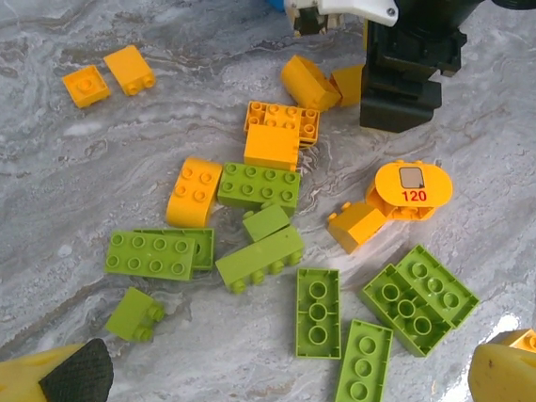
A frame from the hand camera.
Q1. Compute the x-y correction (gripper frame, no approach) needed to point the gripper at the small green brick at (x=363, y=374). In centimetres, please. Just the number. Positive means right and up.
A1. [+5.6, -13.7]

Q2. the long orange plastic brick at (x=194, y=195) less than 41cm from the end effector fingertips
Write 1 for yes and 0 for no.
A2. 1

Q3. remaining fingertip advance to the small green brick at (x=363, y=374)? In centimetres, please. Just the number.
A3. 12.4

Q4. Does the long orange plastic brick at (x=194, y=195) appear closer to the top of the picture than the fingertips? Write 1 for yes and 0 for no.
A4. 1

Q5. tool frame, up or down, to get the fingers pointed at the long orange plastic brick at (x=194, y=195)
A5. down

